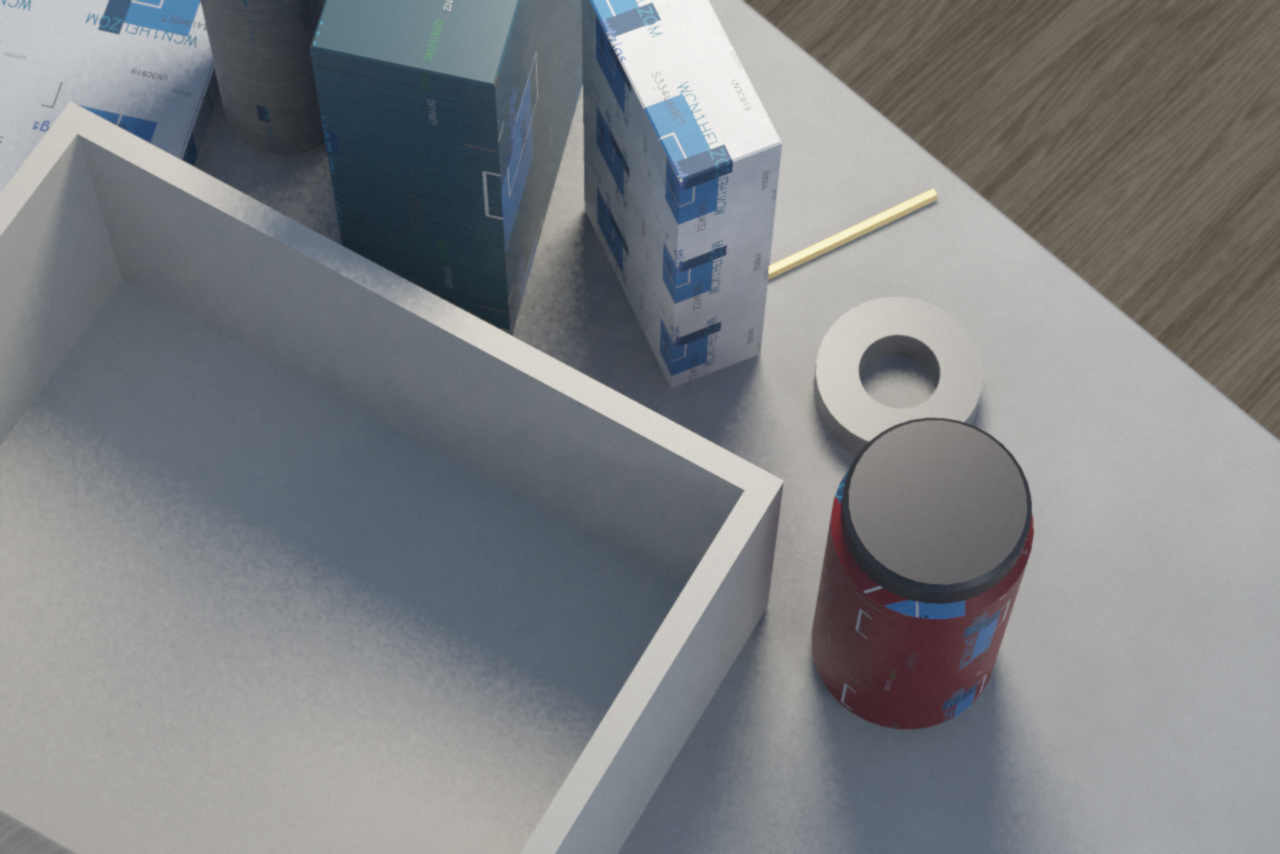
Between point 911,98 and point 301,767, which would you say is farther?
point 911,98

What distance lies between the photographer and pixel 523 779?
118.3 cm

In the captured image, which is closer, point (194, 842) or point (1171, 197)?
point (194, 842)

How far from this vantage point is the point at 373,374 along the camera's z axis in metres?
1.205

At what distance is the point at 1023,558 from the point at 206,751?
0.318 metres

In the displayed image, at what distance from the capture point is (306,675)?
1199 millimetres

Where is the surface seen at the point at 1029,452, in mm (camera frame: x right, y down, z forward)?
(152, 10, 1243)

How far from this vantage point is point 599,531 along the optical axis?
1216mm

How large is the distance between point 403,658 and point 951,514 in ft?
0.782

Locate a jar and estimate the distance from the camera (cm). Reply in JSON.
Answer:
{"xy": [920, 572], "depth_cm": 106.9}

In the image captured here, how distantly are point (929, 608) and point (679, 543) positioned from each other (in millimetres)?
131

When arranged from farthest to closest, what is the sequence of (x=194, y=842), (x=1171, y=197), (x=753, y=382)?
1. (x=1171, y=197)
2. (x=753, y=382)
3. (x=194, y=842)

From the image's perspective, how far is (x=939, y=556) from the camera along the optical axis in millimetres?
1072

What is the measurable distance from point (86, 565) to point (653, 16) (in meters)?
0.308

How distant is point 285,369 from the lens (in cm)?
125.2

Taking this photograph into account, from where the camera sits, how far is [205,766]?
118.4cm

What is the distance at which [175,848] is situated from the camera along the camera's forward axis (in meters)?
1.171

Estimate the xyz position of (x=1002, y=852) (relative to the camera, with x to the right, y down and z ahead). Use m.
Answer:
(0.134, 0.158, 1.176)
